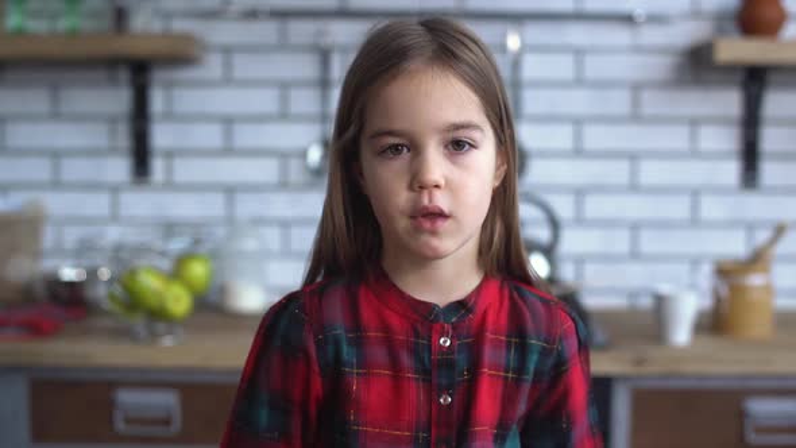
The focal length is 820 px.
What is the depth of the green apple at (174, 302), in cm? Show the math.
Endpoints: (175, 279), (175, 321)
True size: about 8.9 cm
Apparent size = 321 - 279 = 42 px
Distance from the camera = focal length * true size / apparent size = 820 * 8.9 / 42 = 173.8 cm
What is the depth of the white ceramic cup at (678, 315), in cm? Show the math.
Endpoints: (675, 287), (675, 347)
True size: about 12.5 cm
Apparent size = 347 - 287 = 60 px
Distance from the camera = focal length * true size / apparent size = 820 * 12.5 / 60 = 170.8 cm
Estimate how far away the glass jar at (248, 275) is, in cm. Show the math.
Endpoints: (244, 223), (244, 314)
True size: about 23.8 cm
Apparent size = 314 - 223 = 91 px
Distance from the camera = focal length * true size / apparent size = 820 * 23.8 / 91 = 214.5 cm
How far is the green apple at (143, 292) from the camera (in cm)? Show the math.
Endpoints: (119, 279), (168, 278)
True size: about 10.3 cm
Apparent size = sqrt((168 - 119)^2 + (279 - 278)^2) = 49 px
Distance from the camera = focal length * true size / apparent size = 820 * 10.3 / 49 = 172.4 cm
